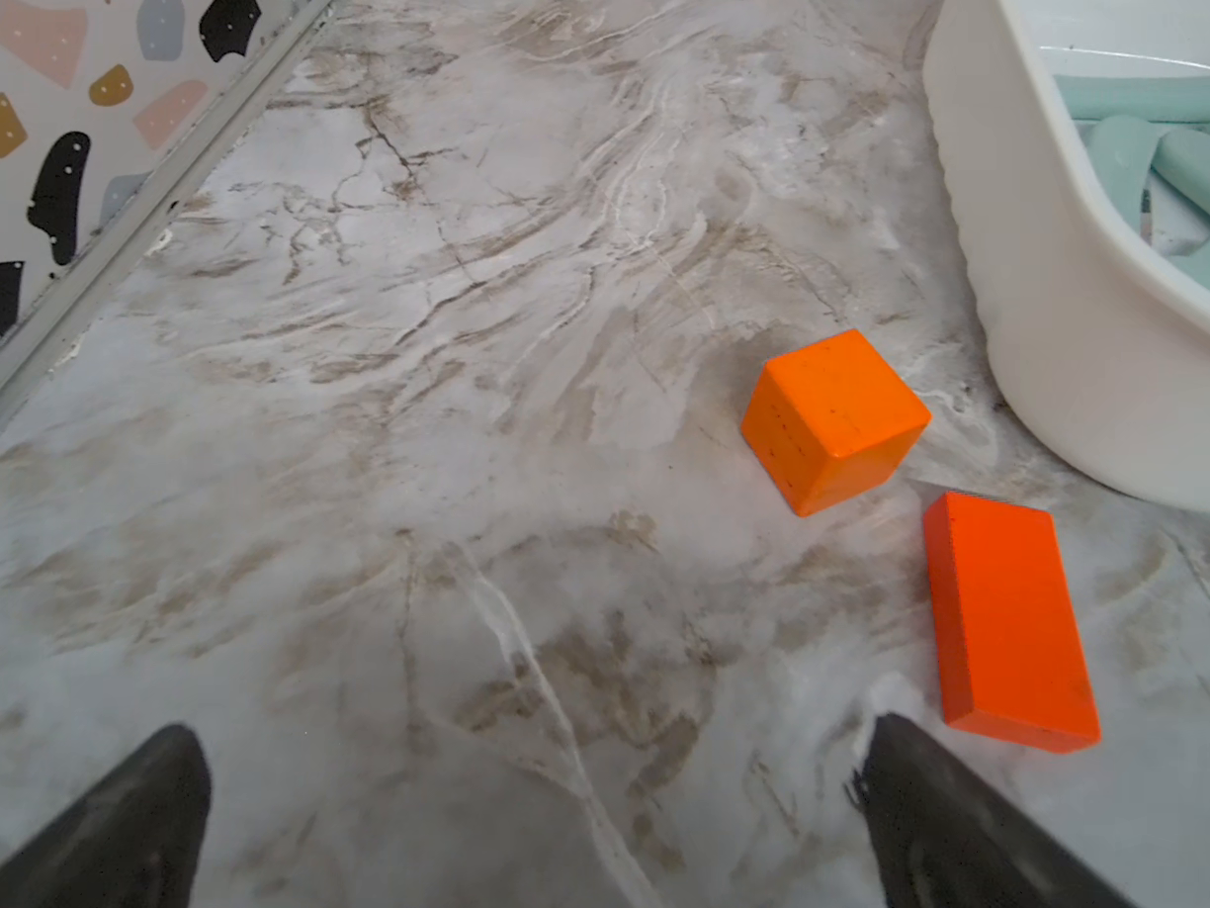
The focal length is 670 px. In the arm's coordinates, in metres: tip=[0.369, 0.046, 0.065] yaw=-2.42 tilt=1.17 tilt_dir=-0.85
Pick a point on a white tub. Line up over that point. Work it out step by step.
White tub: at (1137, 395)
Where the gripper would land: (537, 817)
Offset right in the image ≈ 0.137 m
Offset up in the image ≈ 0.071 m
Image right, in the arm's axes = (cos(yaw), sin(yaw)) = (cos(-2.42), sin(-2.42)) = (-0.751, -0.661)
Image up, in the arm's axes = (-sin(yaw), cos(yaw)) = (0.661, -0.751)
Move = offset right × image right + offset up × image up = 0.137 × (-0.751, -0.661) + 0.071 × (0.661, -0.751) = (-0.056, -0.144) m
Goal = tip + move = (0.369, 0.046) + (-0.056, -0.144) = (0.313, -0.098) m
Length of the move = √((-0.056)² + (-0.144)²) = 0.155 m
Lined up already (within 0.02 m)? 0.155 ≥ 0.02, so no
